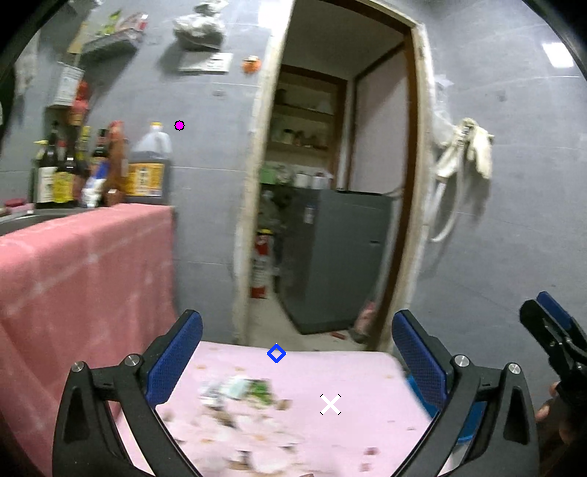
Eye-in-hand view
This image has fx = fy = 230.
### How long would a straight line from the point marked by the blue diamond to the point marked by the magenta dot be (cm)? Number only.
67.5

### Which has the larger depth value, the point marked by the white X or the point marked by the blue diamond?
point marked by the blue diamond

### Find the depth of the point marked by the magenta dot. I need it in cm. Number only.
54.8

